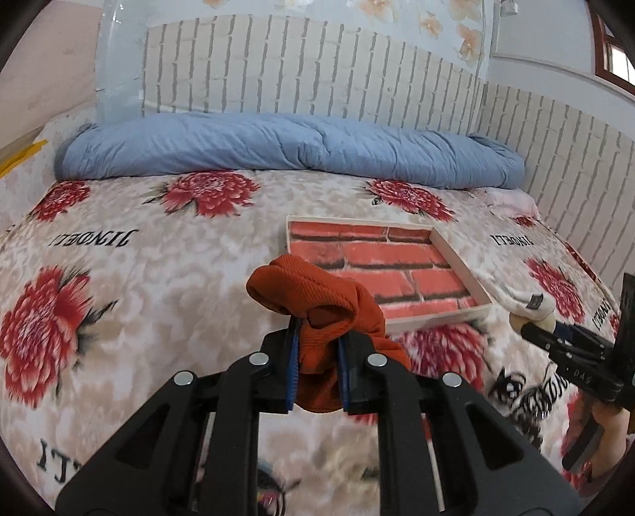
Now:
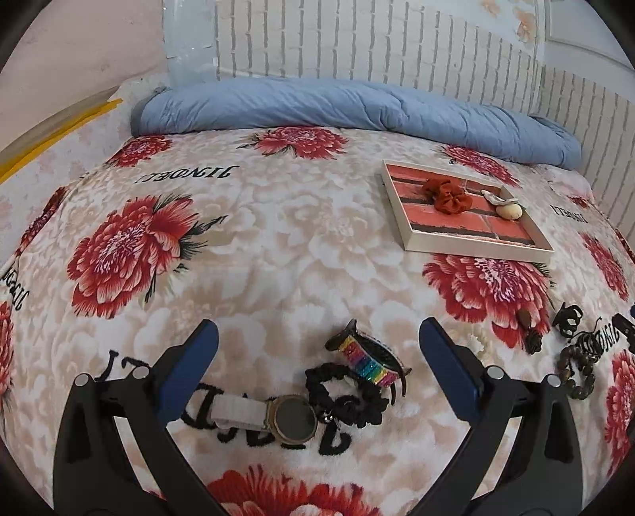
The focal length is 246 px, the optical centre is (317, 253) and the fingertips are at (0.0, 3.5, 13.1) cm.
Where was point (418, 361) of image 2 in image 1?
[308, 473]
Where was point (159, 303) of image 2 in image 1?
[66, 399]
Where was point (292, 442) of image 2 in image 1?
out of view
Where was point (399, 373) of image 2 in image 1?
[280, 492]
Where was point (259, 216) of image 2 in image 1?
[146, 302]
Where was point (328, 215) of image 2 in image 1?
[213, 300]
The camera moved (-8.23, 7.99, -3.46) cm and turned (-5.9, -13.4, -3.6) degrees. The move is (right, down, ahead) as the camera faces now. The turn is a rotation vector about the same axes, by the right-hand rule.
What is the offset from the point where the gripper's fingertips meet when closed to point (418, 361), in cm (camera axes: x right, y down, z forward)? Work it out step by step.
Same point in image 1: (308, 473)
Lens distortion: too large to triangulate
Estimated depth ≈ 21.3 cm
Right of the camera ≈ 10.1 cm
Down from the camera ≈ 10.8 cm
Offset = (right, down, depth) - fingertips = (10.1, 10.8, 21.3) - (0.0, 3.5, 13.1) = (10.1, 7.3, 8.2) cm
Between the fingers? no
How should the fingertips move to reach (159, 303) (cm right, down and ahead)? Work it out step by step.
Same point in image 1: (66, 399)
Lens distortion: too large to triangulate
Estimated depth ≈ 23.9 cm
Right of the camera ≈ -18.4 cm
Down from the camera ≈ 5.8 cm
Offset = (right, down, depth) - fingertips = (-18.4, 5.8, 23.9) - (0.0, 3.5, 13.1) = (-18.4, 2.3, 10.8) cm
Between the fingers? no
